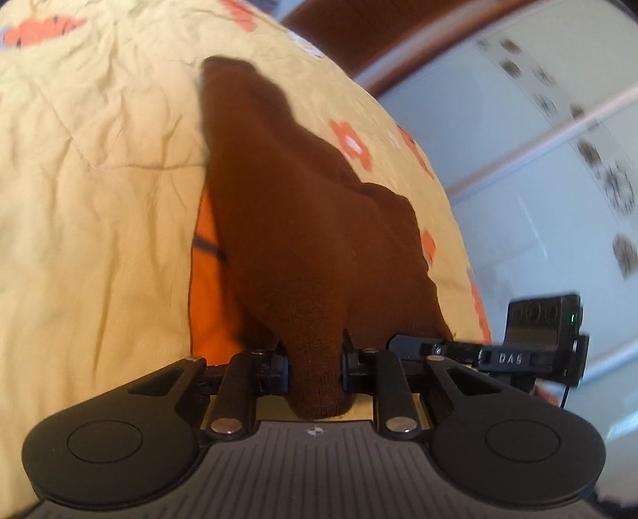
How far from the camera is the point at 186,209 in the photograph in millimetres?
178

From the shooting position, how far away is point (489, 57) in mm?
1011

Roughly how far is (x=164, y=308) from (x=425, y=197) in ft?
2.027

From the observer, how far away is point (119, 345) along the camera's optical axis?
0.119 m

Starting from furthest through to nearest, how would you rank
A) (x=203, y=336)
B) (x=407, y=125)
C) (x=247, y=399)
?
(x=407, y=125)
(x=203, y=336)
(x=247, y=399)

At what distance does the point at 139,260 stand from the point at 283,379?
10.5cm

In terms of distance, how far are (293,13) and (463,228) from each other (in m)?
2.101

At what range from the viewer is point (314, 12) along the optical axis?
5.701ft

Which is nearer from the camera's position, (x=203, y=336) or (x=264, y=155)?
(x=203, y=336)

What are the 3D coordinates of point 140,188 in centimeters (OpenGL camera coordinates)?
(-10.9, 4.9, -15.8)

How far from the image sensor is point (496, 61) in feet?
3.235

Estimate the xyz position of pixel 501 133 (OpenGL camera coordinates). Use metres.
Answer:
(0.752, 0.546, -0.955)

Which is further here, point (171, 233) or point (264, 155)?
point (264, 155)

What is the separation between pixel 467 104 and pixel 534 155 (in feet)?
1.411

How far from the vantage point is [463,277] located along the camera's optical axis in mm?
609

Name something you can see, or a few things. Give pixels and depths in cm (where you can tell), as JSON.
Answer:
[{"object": "brown knit garment", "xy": [302, 223]}, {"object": "pale yellow quilt", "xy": [99, 191], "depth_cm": 13.7}]

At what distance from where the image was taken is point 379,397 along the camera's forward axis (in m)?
0.073

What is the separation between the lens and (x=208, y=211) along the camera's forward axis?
0.190 m
